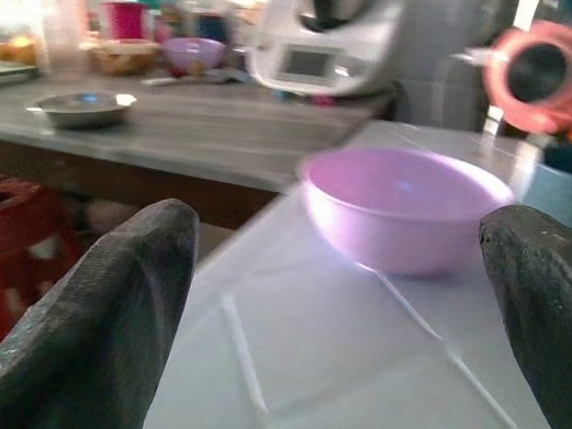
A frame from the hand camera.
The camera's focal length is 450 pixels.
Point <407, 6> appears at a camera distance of 80.9 cm.
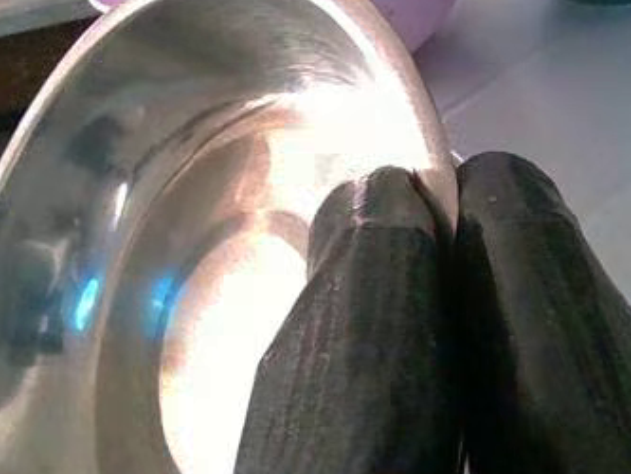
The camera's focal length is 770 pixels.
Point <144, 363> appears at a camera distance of 18.2 cm.
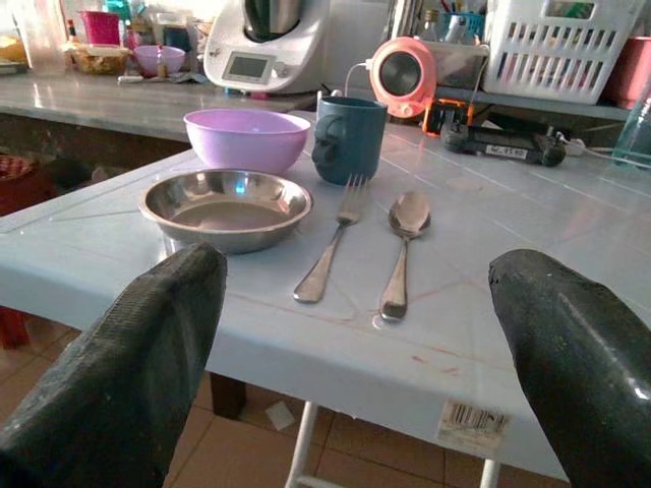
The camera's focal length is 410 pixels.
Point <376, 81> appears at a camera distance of 84.9 cm.
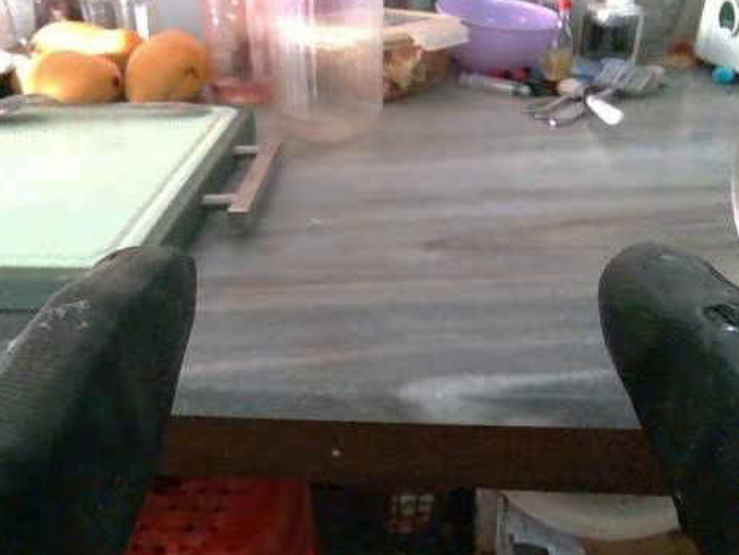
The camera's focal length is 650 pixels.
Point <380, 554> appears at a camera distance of 96.5 cm.
